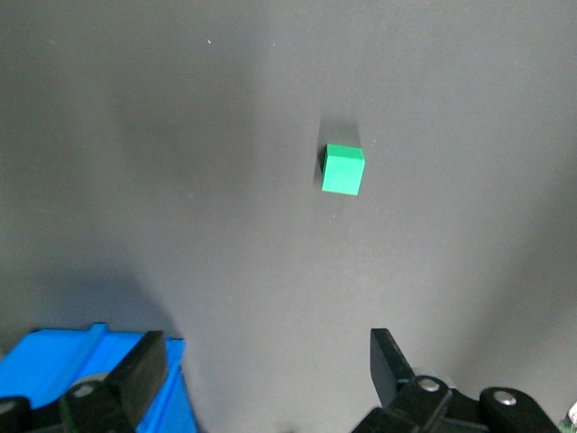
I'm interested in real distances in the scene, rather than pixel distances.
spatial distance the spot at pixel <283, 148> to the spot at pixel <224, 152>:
6 cm.
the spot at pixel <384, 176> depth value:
36 cm.
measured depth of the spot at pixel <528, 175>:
35 cm.
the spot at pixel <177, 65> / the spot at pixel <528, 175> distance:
36 cm.
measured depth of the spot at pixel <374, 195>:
37 cm.
